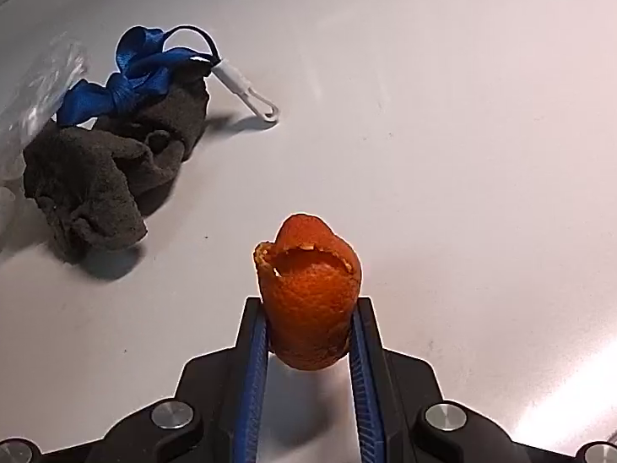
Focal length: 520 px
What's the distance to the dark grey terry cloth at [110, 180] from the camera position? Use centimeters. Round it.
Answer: I'd estimate 18 cm.
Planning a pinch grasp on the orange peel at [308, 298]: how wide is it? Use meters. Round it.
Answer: Roughly 0.02 m.
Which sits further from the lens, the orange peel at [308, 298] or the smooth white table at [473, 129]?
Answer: the smooth white table
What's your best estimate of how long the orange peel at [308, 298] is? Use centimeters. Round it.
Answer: Probably 4 cm.
